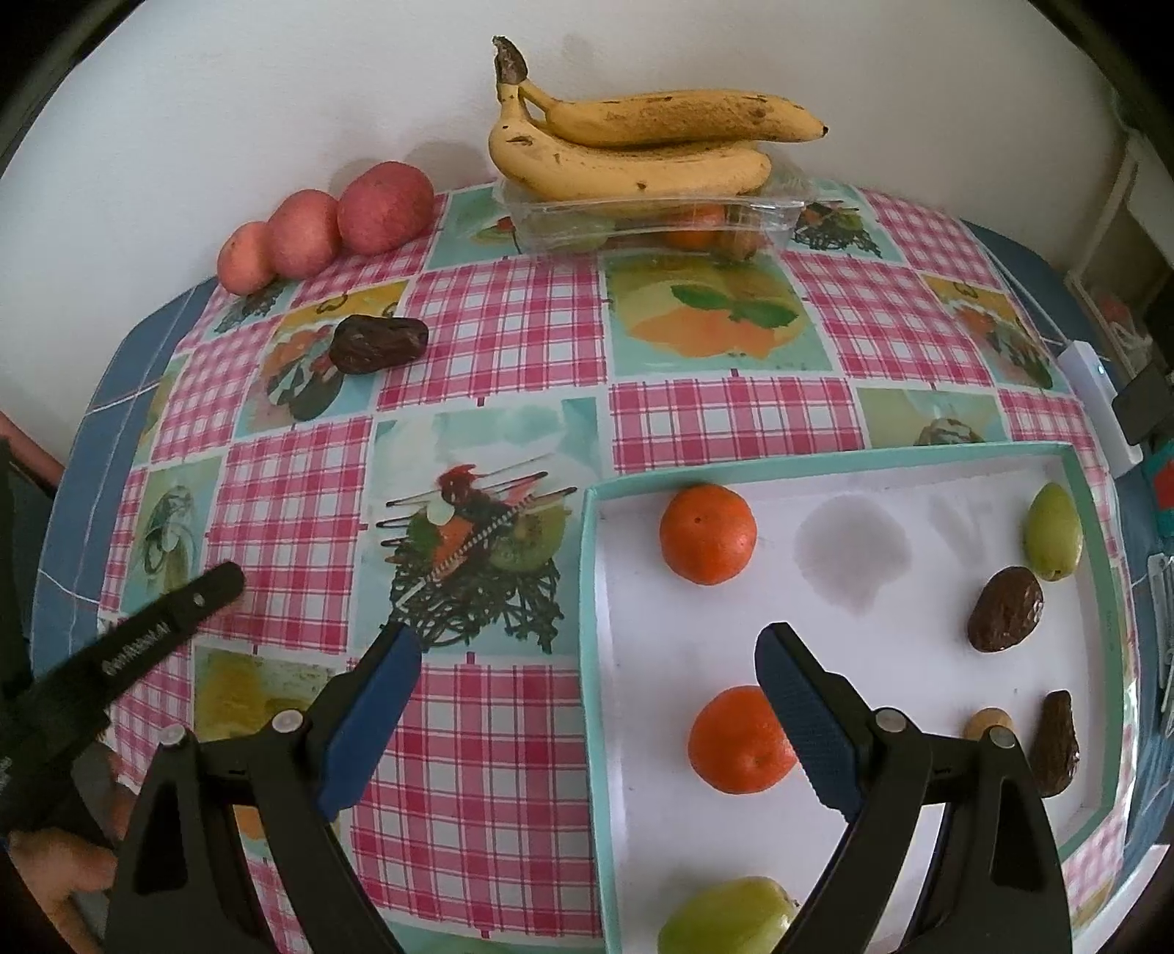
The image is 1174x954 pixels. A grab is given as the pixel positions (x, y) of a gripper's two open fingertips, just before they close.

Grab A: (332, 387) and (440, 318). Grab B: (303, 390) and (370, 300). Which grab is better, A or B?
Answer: A

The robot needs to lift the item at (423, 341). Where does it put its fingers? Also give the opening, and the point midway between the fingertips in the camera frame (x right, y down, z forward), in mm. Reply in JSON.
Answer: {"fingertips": [[346, 406], [419, 307]], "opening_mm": 73, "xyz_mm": [-113, -84, 226]}

